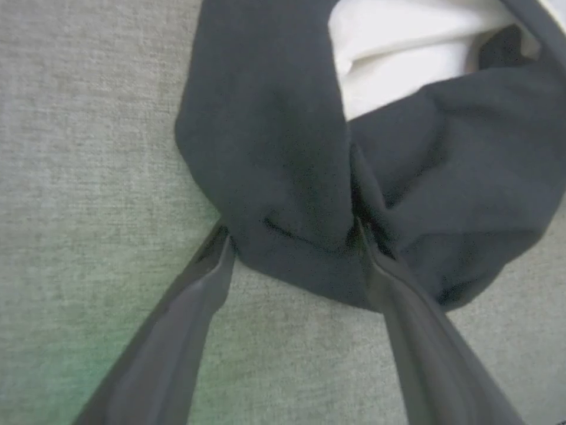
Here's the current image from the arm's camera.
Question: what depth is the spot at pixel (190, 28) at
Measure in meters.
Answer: 0.103m

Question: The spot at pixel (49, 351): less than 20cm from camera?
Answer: yes

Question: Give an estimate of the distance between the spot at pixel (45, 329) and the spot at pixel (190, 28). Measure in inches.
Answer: 4.3in

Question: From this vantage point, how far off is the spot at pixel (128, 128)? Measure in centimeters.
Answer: 9.5cm

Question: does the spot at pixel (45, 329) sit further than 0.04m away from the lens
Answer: yes

